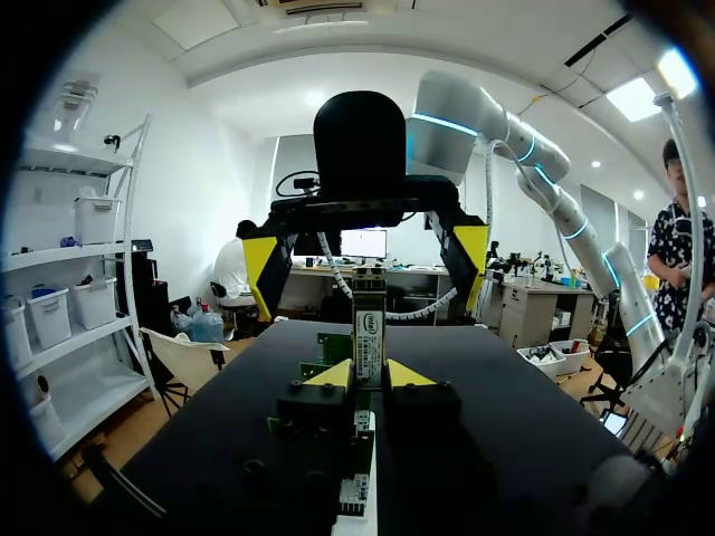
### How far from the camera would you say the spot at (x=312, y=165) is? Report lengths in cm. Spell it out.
two hundred ninety-seven centimetres

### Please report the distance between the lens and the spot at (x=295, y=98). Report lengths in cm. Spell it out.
two hundred seven centimetres

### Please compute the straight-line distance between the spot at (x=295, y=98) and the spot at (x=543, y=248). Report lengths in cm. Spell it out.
three hundred eighty-nine centimetres

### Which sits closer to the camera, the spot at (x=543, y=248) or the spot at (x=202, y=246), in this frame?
the spot at (x=202, y=246)

